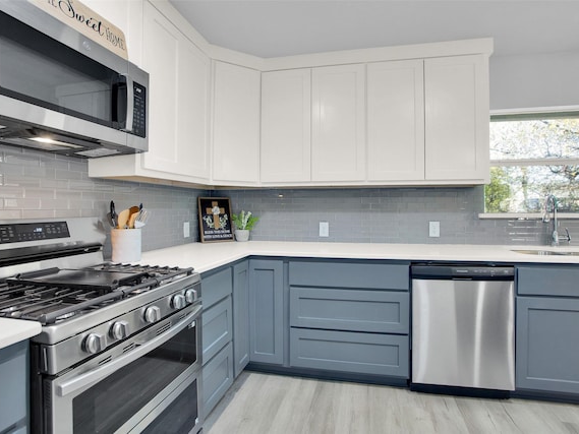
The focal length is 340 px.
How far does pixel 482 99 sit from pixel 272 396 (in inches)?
95.8

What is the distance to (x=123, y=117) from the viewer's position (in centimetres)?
153

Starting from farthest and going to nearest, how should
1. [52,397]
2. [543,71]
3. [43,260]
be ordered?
[543,71] → [43,260] → [52,397]

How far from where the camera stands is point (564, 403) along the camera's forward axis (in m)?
2.05

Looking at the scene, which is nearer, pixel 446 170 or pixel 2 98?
pixel 2 98

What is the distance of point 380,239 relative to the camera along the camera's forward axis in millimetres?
2801

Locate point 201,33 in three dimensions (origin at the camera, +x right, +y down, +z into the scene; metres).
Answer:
(-0.60, -1.26, 2.36)

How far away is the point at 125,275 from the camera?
1.41 m

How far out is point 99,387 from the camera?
1059mm

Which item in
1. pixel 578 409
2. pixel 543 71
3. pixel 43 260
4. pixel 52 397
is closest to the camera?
pixel 52 397

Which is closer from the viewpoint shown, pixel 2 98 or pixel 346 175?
pixel 2 98

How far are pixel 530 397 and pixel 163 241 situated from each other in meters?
2.57

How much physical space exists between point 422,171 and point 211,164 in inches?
60.2

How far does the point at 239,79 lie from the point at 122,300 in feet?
6.59

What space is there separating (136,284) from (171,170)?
856 mm

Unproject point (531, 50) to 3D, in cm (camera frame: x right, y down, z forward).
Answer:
(182, -126, 256)

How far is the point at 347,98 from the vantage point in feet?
8.43

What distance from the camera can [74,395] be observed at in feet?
3.15

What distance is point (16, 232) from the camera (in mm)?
1376

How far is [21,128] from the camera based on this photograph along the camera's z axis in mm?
1195

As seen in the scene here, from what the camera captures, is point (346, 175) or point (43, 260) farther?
point (346, 175)

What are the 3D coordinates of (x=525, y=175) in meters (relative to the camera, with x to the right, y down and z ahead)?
(1.88, -0.33, 2.71)

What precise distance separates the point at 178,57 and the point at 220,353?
1764mm
